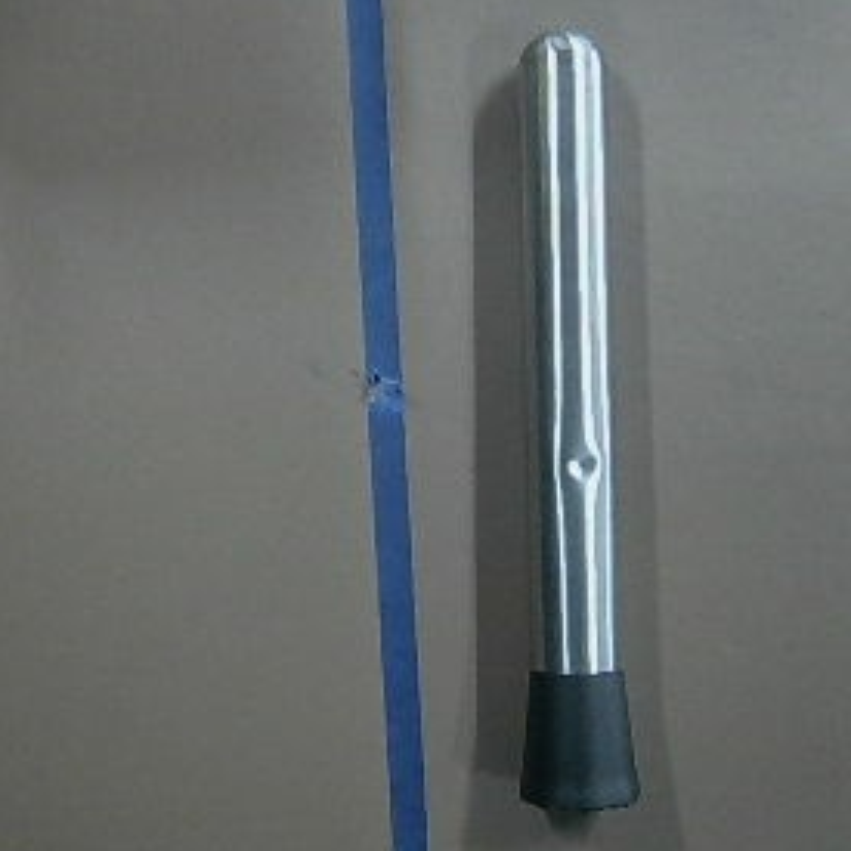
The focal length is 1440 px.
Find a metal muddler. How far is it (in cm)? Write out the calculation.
Pixel: (577, 768)
Edges: (578, 35), (578, 809)
Size in the image = 809 - 35 = 774 px
Real size ≈ 20.5 cm
Depth = focal length * real size / size in the image = 1440 * 20.5 / 774 = 38.1 cm
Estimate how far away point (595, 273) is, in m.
0.388
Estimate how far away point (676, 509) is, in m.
0.403
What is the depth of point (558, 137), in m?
0.386
